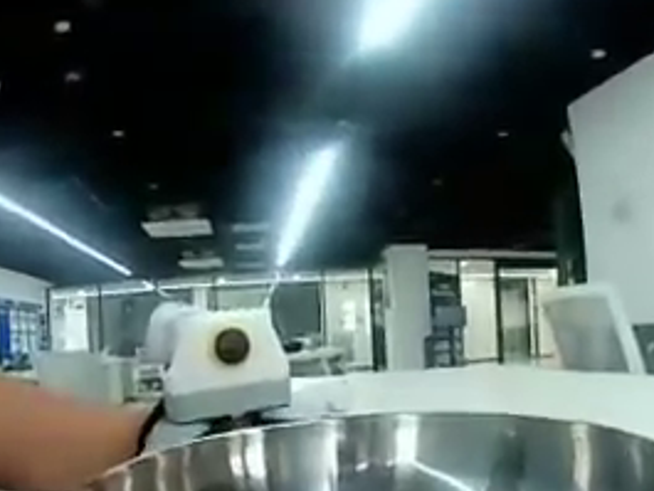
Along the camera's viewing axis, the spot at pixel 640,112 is 2.78 metres out.
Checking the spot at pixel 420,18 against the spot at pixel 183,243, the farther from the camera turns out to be the spot at pixel 183,243.
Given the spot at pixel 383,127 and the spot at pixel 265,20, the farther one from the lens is the spot at pixel 383,127.
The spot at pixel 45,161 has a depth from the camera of 4.21 metres.
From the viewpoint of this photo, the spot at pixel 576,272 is 3.54 metres away.
